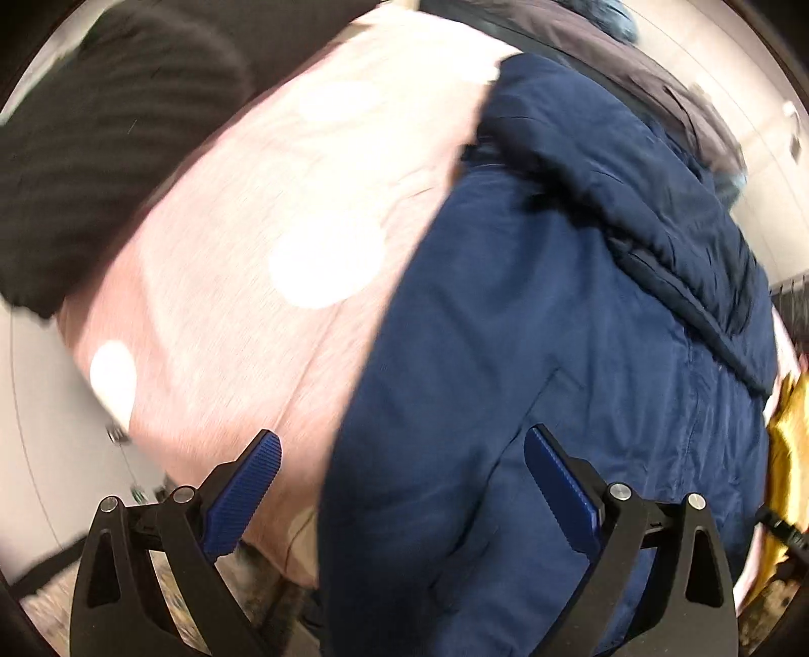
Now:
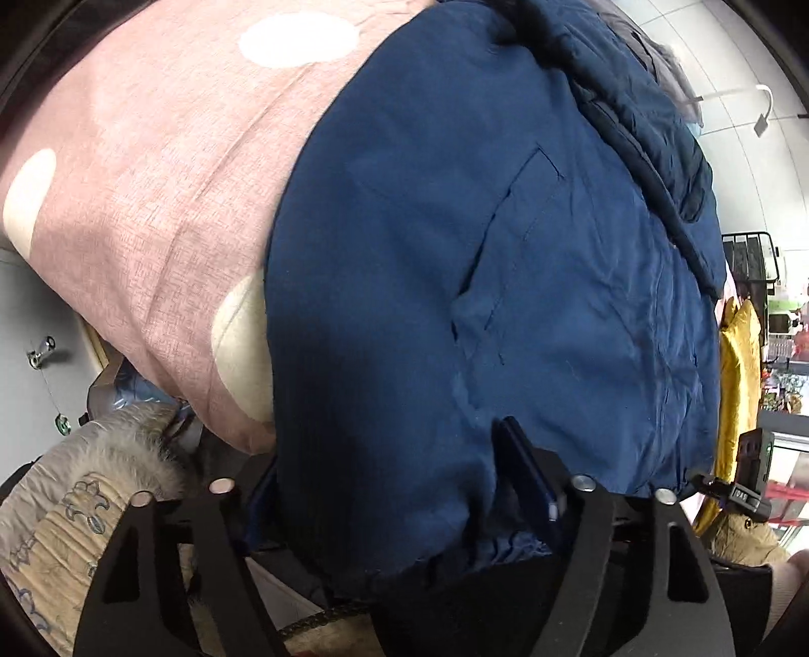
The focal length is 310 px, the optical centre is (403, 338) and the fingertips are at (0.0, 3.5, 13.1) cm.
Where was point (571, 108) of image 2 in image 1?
[602, 280]
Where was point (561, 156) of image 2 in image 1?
[581, 362]
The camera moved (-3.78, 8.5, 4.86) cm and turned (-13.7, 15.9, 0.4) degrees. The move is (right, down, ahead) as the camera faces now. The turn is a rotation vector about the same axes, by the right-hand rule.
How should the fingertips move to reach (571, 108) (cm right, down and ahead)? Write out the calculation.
Match in image 1: (602, 280)
Lens distortion: too large to triangulate
Estimated depth ≈ 17.0 cm
Right of the camera ≈ 13.6 cm
Down from the camera ≈ -18.6 cm
From the fingertips = (right, down, depth) - fingertips = (13.6, -18.6, 17.0) - (0.0, 3.5, 13.1) = (13.6, -22.1, 3.9) cm
Between the fingers? no
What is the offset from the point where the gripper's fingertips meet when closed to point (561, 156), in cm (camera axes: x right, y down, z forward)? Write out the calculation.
Match in image 1: (581, 362)
Lens distortion: too large to triangulate
Estimated depth ≈ 15.9 cm
Right of the camera ≈ 10.5 cm
Down from the camera ≈ -12.0 cm
From the fingertips = (right, down, depth) - fingertips = (10.5, -12.0, 15.9) - (0.0, 3.5, 13.1) = (10.5, -15.5, 2.8) cm
Between the fingers? no
